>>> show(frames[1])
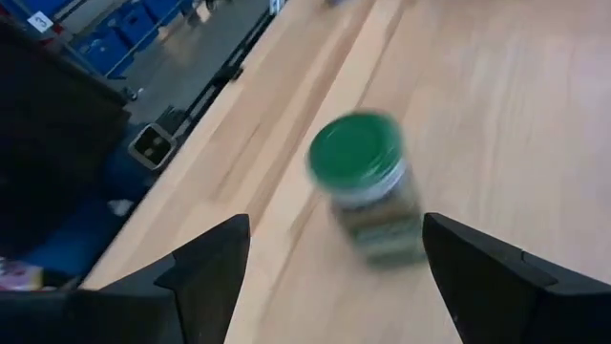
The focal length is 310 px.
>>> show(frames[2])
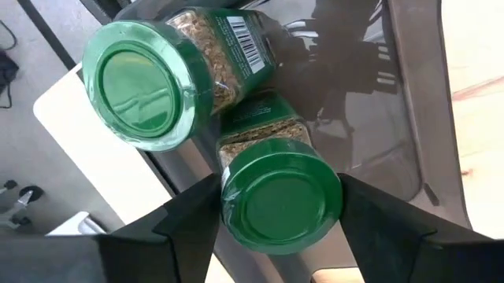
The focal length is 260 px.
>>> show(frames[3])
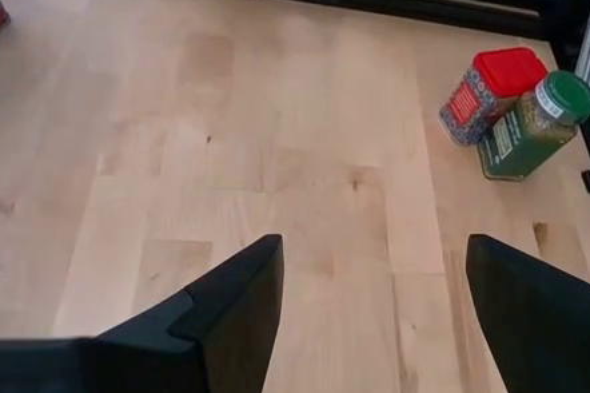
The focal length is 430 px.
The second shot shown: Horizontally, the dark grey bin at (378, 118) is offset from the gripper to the right.
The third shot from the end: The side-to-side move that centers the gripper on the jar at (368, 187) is 15 millimeters right.
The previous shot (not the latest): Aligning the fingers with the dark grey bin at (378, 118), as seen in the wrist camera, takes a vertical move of 12 millimeters up.
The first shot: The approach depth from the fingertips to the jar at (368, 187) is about 23 millimeters.
